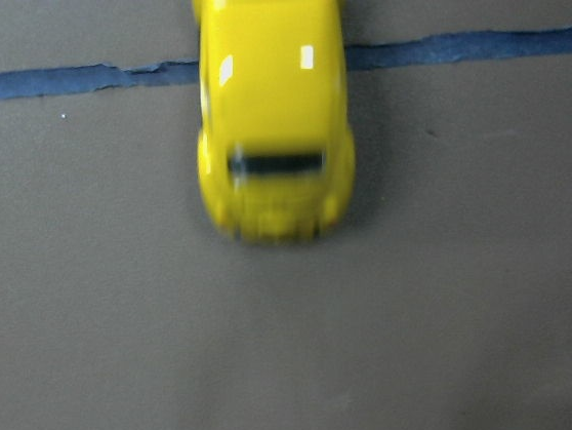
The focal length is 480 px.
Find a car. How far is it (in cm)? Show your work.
Pixel: (277, 159)
Endpoints: (202, 122), (346, 118)
Size in pixels = √((346 - 202)² + (122 - 118)²) = 144 px
Physical size ≈ 4.0 cm
Distance from the camera = focal length × physical size / size in pixels = 480 × 4.0 / 144 = 13.3 cm
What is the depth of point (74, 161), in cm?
16.3
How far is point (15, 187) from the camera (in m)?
0.16
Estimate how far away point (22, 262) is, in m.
0.16
